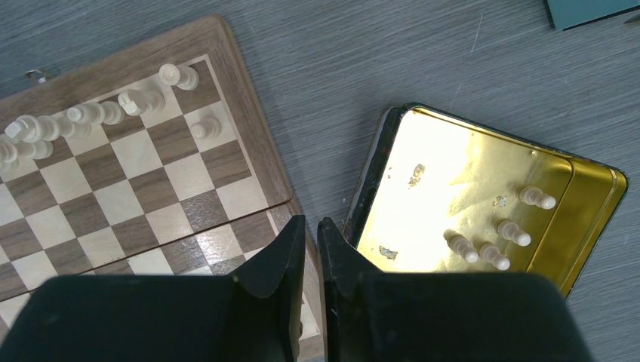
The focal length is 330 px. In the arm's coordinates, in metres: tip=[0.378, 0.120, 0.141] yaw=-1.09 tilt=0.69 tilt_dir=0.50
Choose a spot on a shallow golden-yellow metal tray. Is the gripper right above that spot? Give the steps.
Shallow golden-yellow metal tray: at (450, 169)
Where the gripper would land: (314, 179)
Offset right in the image ≈ 0.114 m
Offset up in the image ≈ 0.008 m
Image right, in the arm's axes = (cos(yaw), sin(yaw)) = (cos(-1.09), sin(-1.09)) = (0.462, -0.887)
Image up, in the arm's axes = (-sin(yaw), cos(yaw)) = (0.887, 0.462)
Move = offset right × image right + offset up × image up = 0.114 × (0.462, -0.887) + 0.008 × (0.887, 0.462) = (0.060, -0.097) m
Goal = tip + move = (0.378, 0.120) + (0.060, -0.097) = (0.438, 0.023) m
Distance to move = √(0.060² + (-0.097)²) = 0.114 m
Lined up (within 0.02 m)? 0.114 ≥ 0.02, so no
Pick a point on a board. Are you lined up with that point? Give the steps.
Board: at (147, 200)
Where the gripper would land: (314, 179)
Offset right in the image ≈ -0.129 m
Offset up in the image ≈ -0.013 m
Image right, in the arm's axes = (cos(yaw), sin(yaw)) = (cos(-1.09), sin(-1.09)) = (0.462, -0.887)
Image up, in the arm's axes = (-sin(yaw), cos(yaw)) = (0.887, 0.462)
Move = offset right × image right + offset up × image up = -0.129 × (0.462, -0.887) + (-0.013) × (0.887, 0.462) = (-0.071, 0.108) m
Goal = tip + move = (0.378, 0.120) + (-0.071, 0.108) = (0.307, 0.228) m
Distance to move = √((-0.071)² + 0.108²) = 0.129 m
Lined up (within 0.02 m)? 0.129 ≥ 0.02, so no
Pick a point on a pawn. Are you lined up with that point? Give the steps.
Pawn: at (179, 75)
Where the gripper would land: (314, 179)
Offset right in the image ≈ -0.084 m
Offset up in the image ≈ 0.075 m
Image right, in the arm's axes = (cos(yaw), sin(yaw)) = (cos(-1.09), sin(-1.09)) = (0.462, -0.887)
Image up, in the arm's axes = (-sin(yaw), cos(yaw)) = (0.887, 0.462)
Move = offset right × image right + offset up × image up = -0.084 × (0.462, -0.887) + 0.075 × (0.887, 0.462) = (0.028, 0.109) m
Goal = tip + move = (0.378, 0.120) + (0.028, 0.109) = (0.406, 0.229) m
Distance to move = √(0.028² + 0.109²) = 0.113 m
Lined up (within 0.02 m)? 0.113 ≥ 0.02, so no
